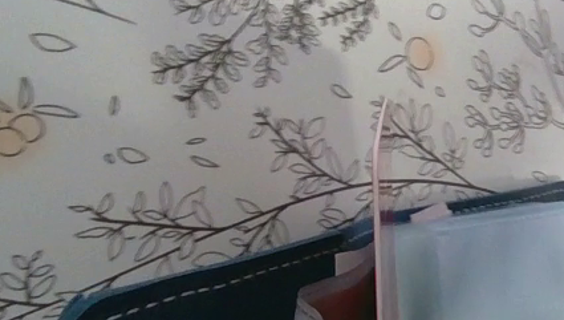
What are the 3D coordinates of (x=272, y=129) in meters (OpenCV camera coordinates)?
(-0.002, -0.007, 0.128)

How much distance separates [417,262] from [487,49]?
0.073 metres

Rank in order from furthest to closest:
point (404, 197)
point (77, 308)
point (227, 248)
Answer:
point (404, 197)
point (227, 248)
point (77, 308)

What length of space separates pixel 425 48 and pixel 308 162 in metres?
0.048

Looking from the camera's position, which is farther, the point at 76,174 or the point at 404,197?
the point at 404,197

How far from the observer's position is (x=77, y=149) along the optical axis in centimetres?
11.0

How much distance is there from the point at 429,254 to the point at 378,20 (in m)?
0.060

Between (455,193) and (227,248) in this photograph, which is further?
(455,193)

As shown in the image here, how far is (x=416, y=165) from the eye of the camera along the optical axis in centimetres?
14.6

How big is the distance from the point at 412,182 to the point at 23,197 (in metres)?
0.087

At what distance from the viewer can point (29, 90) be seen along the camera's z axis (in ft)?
0.352

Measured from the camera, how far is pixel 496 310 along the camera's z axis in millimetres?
132

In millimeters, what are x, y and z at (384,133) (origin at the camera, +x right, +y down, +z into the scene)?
(26, -7, 142)

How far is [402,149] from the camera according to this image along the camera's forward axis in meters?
0.145

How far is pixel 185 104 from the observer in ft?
0.392

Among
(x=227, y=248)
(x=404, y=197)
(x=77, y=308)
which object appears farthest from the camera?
(x=404, y=197)

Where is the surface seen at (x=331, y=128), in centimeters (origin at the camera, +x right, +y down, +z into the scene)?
(1.2, -0.7, 13.5)

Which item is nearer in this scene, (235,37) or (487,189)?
(235,37)

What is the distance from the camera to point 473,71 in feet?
0.518

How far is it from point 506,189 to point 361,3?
6.9cm

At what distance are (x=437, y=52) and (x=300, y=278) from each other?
0.074 metres

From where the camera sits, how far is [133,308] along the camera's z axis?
0.098 m

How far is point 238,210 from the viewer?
12.3 cm
